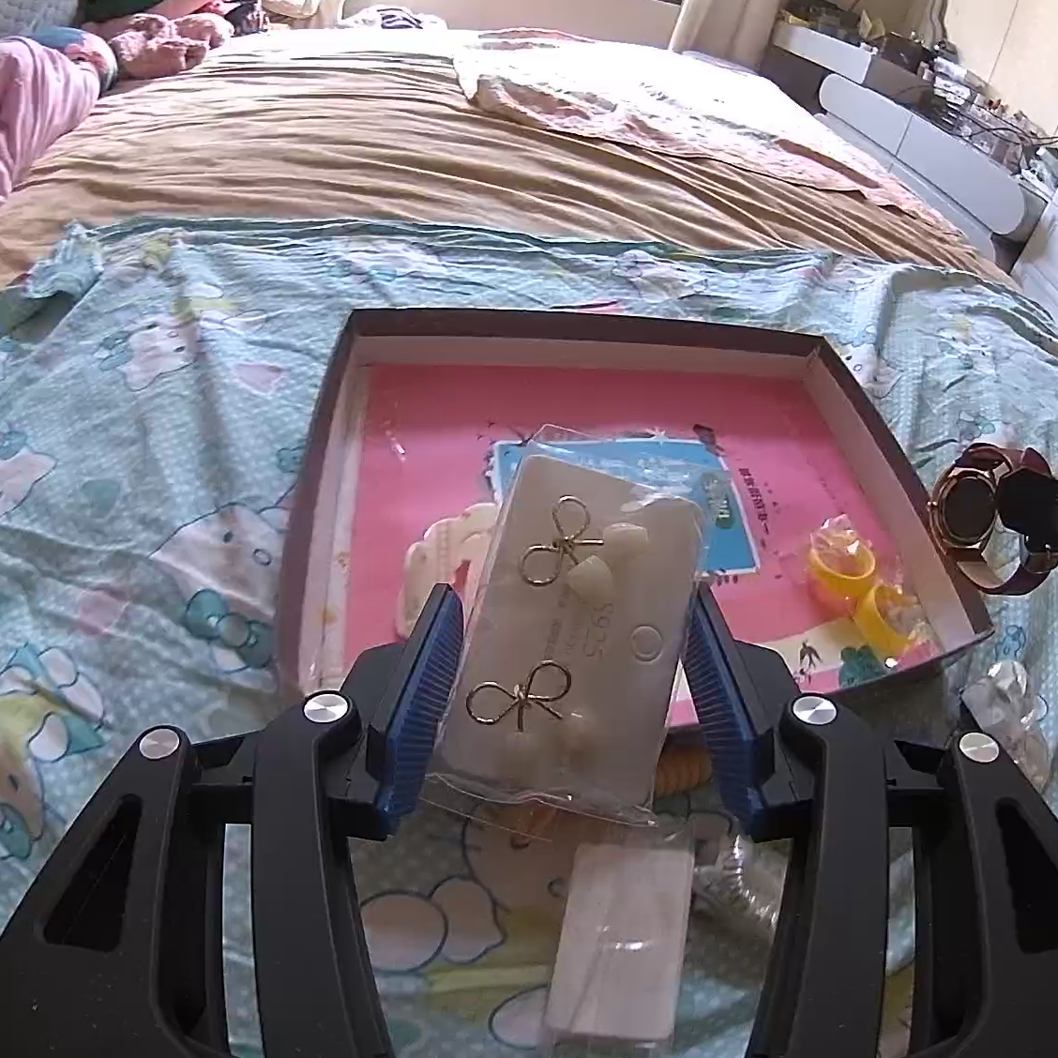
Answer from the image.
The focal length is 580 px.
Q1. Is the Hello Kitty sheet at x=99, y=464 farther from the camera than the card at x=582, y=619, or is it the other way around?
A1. Hello Kitty sheet

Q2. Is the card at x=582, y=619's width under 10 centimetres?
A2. Yes.

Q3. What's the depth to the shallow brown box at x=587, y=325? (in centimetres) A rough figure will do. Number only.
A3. 33

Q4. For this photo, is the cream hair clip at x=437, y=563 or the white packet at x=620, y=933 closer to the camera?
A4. white packet

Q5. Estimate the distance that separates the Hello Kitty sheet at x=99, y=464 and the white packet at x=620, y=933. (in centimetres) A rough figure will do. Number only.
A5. 32

